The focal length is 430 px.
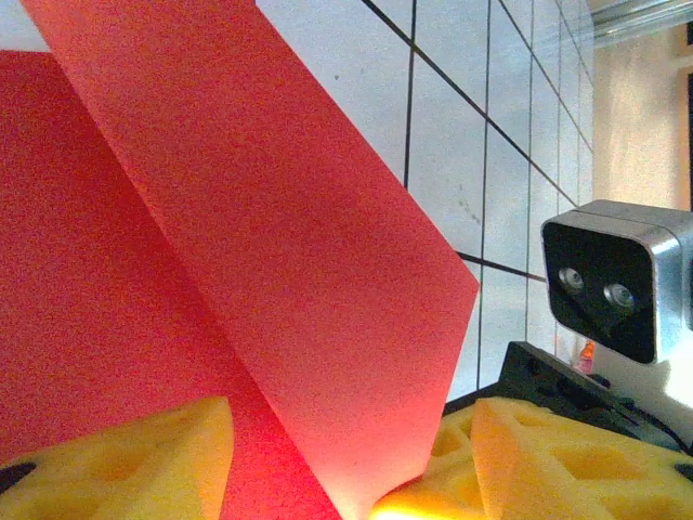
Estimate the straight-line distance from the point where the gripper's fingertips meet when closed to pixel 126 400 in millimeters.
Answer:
57

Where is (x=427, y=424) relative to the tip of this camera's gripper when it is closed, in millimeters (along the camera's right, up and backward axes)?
(20, -7, -15)

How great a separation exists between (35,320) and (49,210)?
0.02 meters

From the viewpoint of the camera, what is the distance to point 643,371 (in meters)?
0.14

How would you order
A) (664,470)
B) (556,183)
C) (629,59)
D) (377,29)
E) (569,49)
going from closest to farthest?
(664,470) < (377,29) < (556,183) < (569,49) < (629,59)

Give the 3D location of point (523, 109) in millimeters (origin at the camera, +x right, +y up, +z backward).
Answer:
(151, 129, -360)

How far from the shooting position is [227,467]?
0.299ft

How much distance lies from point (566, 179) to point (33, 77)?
50.7cm

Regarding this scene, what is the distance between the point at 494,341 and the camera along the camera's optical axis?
0.30 meters

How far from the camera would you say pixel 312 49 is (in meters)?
0.16

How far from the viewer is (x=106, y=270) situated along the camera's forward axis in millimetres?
102

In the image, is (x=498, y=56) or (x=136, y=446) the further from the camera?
(x=498, y=56)

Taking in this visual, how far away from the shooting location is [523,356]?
0.17 meters

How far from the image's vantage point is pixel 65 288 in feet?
0.31

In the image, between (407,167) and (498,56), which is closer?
(407,167)

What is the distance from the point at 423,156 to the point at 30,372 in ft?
0.63

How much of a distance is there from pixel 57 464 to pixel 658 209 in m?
0.16

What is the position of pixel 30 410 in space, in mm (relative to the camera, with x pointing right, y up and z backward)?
(-67, -32, -91)

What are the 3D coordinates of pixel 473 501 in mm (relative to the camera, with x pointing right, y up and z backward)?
(34, -63, -112)

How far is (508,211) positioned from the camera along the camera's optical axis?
0.33 meters

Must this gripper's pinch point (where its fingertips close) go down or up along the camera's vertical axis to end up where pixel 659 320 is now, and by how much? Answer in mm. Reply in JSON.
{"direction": "up", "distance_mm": 18}

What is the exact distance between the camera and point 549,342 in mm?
416

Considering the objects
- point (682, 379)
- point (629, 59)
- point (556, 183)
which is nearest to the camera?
point (682, 379)

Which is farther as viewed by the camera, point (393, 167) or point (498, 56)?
point (498, 56)

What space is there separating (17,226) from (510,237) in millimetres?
311

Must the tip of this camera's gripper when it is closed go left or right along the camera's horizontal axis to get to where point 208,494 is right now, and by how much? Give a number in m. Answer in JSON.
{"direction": "left", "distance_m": 0.027}

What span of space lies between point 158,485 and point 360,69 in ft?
0.56
